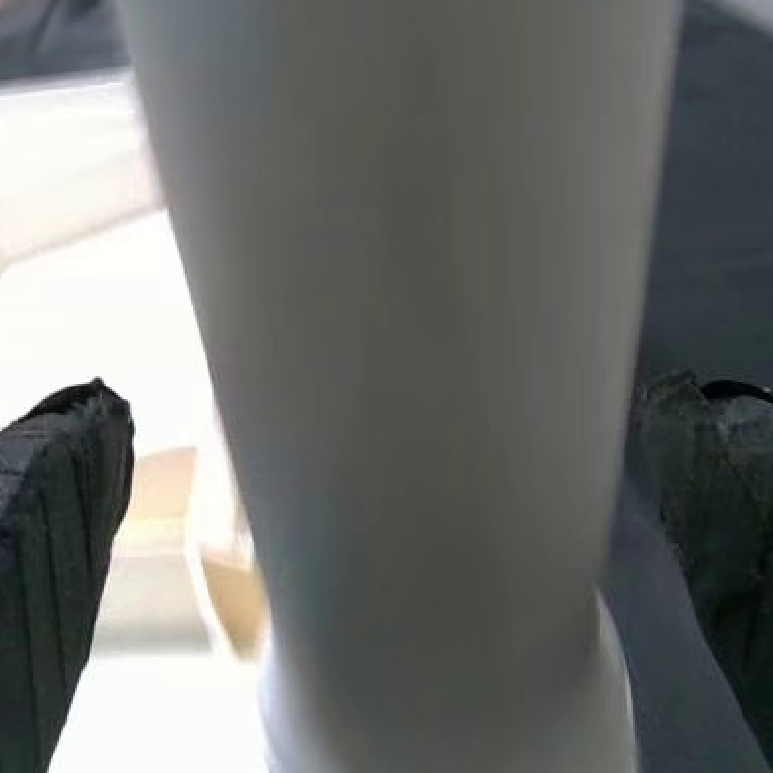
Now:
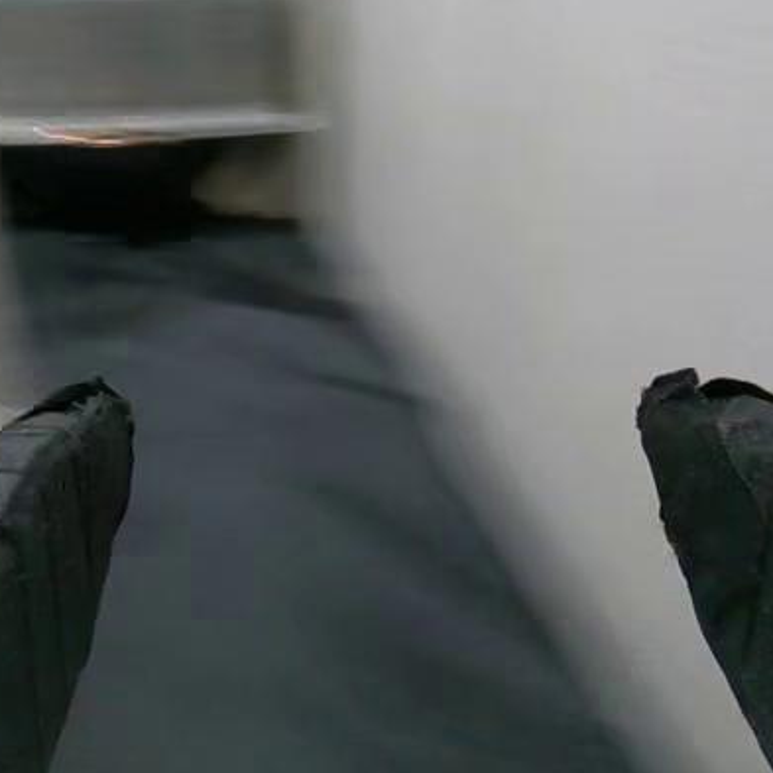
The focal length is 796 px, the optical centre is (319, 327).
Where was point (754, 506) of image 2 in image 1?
on the gripper
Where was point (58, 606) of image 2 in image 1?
on the gripper
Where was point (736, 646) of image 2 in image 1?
on the gripper
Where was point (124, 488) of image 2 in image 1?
on the gripper
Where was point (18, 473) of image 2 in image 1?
on the gripper
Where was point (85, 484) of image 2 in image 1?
on the gripper
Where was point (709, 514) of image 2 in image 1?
on the gripper
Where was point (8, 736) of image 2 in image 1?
on the gripper
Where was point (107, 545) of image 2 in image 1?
on the gripper
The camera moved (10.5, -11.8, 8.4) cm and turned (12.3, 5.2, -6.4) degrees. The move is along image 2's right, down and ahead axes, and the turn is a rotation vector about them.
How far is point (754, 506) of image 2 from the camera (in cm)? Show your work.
Same point in image 1: it moves with the camera, so can't triangulate
Depth by eye ≈ 7.9 cm
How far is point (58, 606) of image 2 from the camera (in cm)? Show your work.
Same point in image 1: it moves with the camera, so can't triangulate
Depth by eye ≈ 7.8 cm
